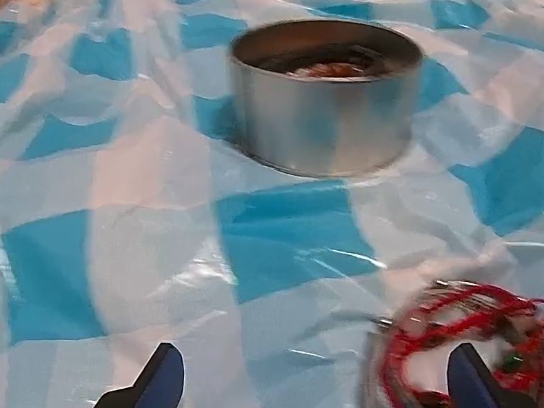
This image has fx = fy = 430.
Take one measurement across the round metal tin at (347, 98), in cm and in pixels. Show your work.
Actual size ≈ 9.0 cm
Edge pixels: (232, 98), (418, 98)
Size in the image = 418 - 232 = 186 px
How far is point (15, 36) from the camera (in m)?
0.37
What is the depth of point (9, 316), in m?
0.15
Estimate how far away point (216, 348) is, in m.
0.15
